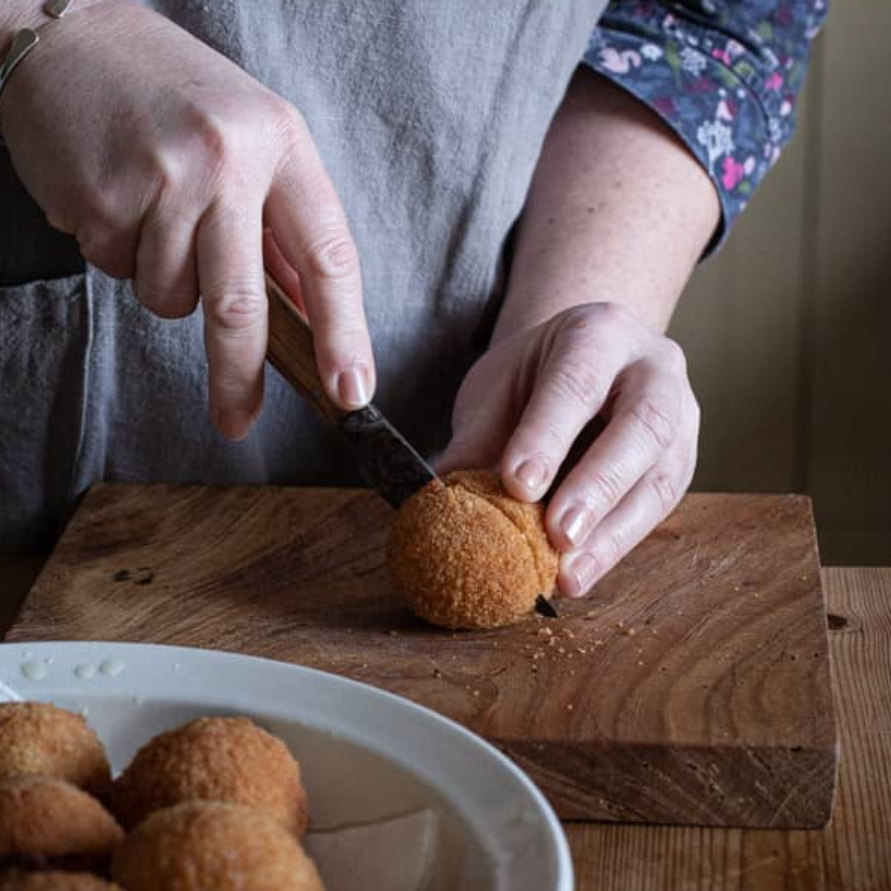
Checking: how far is the knife from my camera right now, in centimeters? A rough figure will do. Say it as you would aloud.
Answer: Eighty-one centimetres.
What depth does the camera see the wooden chopping board at, in centimeters? A rough figure will do. Say it as you would aloud.
Answer: Seventy-five centimetres.
